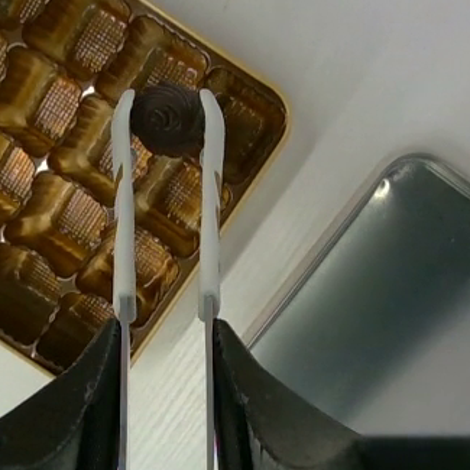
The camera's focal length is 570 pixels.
The estimated width of the round dark chocolate is 2.5 centimeters.
The picture puts the round dark chocolate at a depth of 19.9 centimeters.
